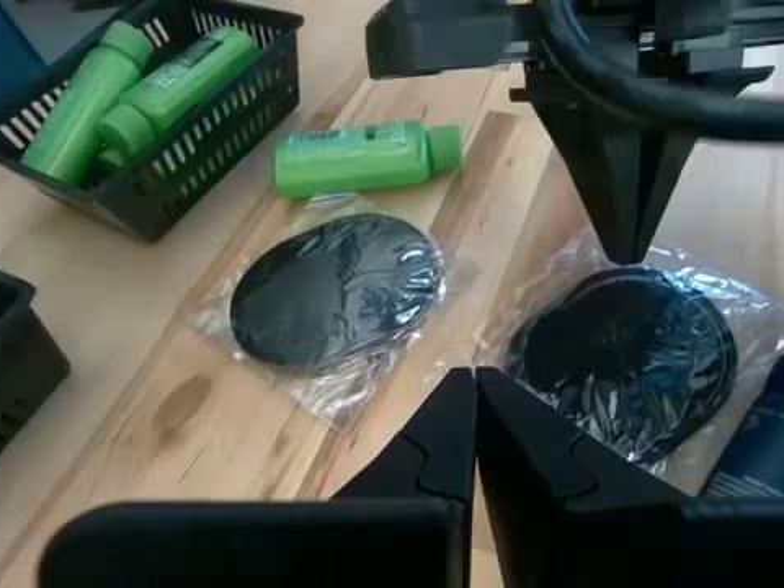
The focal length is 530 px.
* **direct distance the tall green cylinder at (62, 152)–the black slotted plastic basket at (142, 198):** 57 millimeters
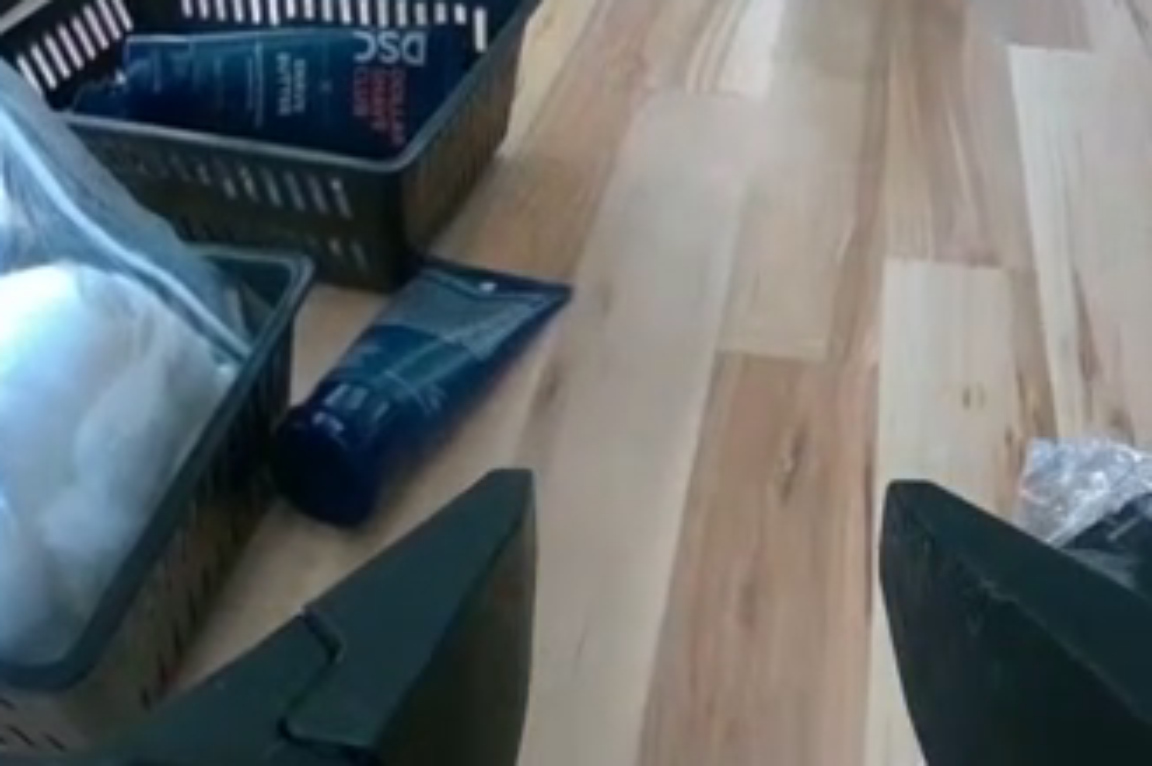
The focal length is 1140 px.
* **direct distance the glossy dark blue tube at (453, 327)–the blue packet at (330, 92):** 101 millimeters
